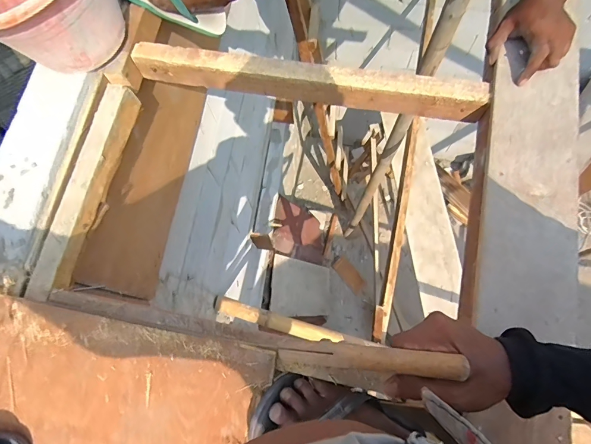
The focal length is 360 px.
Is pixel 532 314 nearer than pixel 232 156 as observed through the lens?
Yes

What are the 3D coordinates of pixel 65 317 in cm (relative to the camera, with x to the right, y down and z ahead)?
(-31.3, 13.0, 48.7)

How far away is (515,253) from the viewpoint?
47.2cm

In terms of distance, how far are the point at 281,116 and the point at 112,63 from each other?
6.807 ft

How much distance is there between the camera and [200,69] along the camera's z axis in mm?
638

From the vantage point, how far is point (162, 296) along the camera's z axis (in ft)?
3.288

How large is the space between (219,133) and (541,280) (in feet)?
3.667

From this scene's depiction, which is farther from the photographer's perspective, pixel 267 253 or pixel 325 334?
pixel 267 253

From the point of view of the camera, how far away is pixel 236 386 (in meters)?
0.444

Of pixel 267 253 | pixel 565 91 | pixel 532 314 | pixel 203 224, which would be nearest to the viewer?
pixel 532 314

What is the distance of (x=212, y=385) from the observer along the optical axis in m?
0.446

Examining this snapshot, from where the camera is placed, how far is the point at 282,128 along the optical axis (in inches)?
111.45

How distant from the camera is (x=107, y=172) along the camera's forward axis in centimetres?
60.4

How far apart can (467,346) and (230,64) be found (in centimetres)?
56.0

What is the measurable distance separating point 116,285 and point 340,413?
567mm

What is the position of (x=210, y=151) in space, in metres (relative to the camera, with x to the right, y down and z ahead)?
(-0.296, -0.246, 1.253)

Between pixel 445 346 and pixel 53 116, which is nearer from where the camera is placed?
pixel 445 346

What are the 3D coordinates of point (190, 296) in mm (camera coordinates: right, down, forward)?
(-357, 252, 1218)

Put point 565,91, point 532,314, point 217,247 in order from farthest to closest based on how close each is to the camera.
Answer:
point 217,247 > point 565,91 > point 532,314

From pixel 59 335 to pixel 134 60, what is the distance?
1.589 feet

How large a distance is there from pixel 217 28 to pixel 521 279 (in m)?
0.792

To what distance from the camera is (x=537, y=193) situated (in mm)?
500

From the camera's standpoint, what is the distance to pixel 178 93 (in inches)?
35.78
